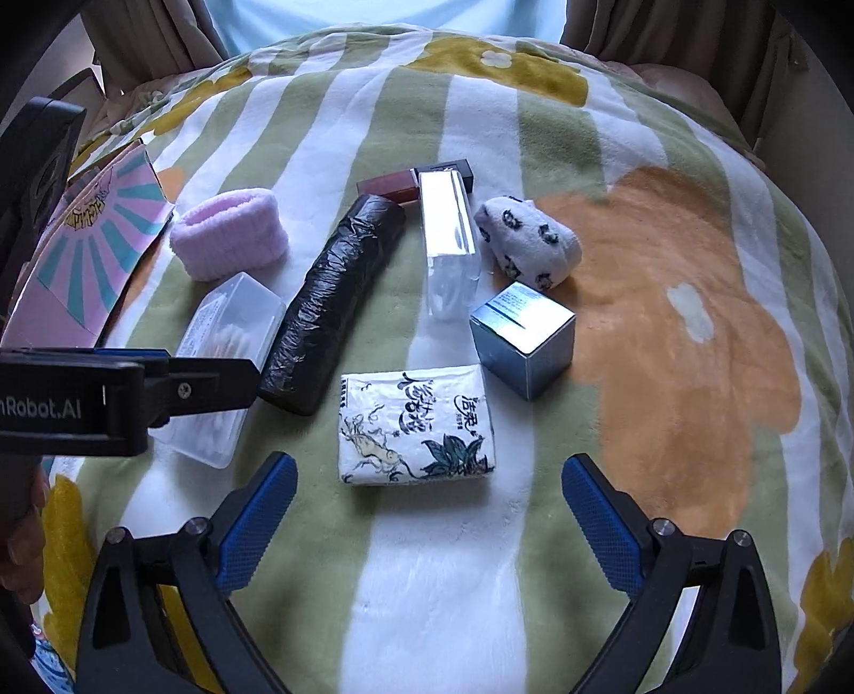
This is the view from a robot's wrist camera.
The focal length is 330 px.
The nearer to the camera, of the printed tissue pack and the striped flower blanket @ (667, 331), is the printed tissue pack.
The breadth of the printed tissue pack is about 2.4in.
Of the blue cube box and the spotted white sock, the one in front from the camera's view is the blue cube box.
